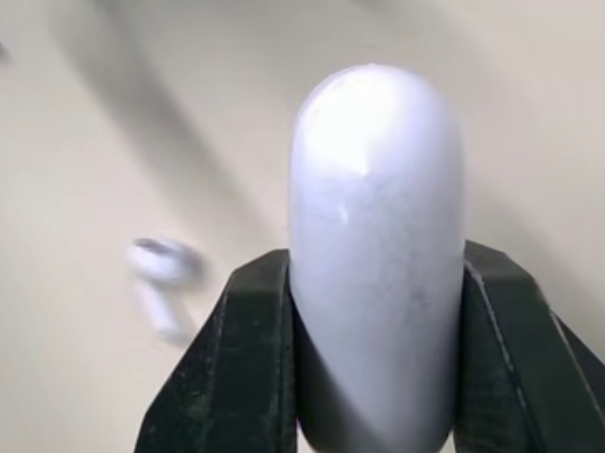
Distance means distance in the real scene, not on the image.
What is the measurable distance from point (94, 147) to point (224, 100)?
4.8cm

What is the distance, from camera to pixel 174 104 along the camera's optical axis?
0.219 meters

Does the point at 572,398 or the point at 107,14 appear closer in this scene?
the point at 572,398

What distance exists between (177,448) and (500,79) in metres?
0.161

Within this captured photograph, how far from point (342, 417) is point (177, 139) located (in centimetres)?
15.6

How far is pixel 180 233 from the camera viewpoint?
0.664 ft

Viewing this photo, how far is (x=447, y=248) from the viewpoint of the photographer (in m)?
0.073

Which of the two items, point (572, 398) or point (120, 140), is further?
point (120, 140)

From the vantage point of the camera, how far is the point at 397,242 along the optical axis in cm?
7.0

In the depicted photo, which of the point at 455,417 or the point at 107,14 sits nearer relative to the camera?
the point at 455,417

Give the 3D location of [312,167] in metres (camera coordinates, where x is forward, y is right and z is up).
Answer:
(0.073, 0.001, 0.007)

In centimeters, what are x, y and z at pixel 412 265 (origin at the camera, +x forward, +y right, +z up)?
(7.0, 1.2, -0.4)

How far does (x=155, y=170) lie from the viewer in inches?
8.38

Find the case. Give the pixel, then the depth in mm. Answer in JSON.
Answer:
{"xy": [375, 247], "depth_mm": 70}

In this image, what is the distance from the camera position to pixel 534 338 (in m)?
0.067

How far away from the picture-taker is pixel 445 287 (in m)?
0.073

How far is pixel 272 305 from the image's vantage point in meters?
0.074
